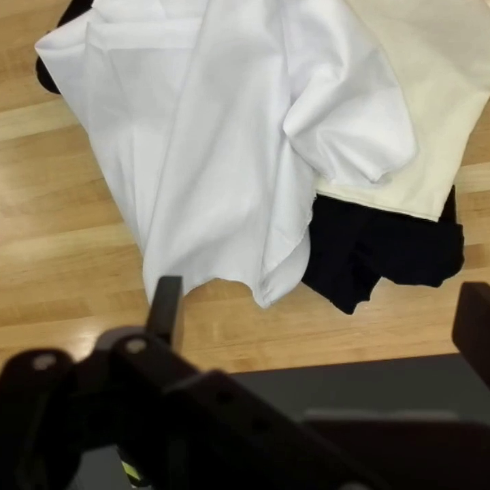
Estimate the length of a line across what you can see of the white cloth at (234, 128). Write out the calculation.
Real size ≈ 25.6 cm
Edges: (108, 186), (386, 60)
Size in the image = sqrt((386 - 108)^2 + (186 - 60)^2) = 305 px
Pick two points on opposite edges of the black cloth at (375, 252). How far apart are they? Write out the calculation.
Real size ≈ 13.3 cm
Edges: (310, 256), (462, 248)
Size in the image = sqrt((462 - 310)^2 + (256 - 248)^2) = 152 px
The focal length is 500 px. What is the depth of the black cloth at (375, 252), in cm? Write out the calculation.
Distance from the camera = focal length * real size / size in the image = 500 * 13.3 / 152 = 43.8 cm
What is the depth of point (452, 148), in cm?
40.0
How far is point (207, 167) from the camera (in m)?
0.398
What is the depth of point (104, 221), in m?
0.509
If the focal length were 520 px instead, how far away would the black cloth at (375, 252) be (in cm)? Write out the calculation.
Distance from the camera = focal length * real size / size in the image = 520 * 13.3 / 152 = 45.5 cm
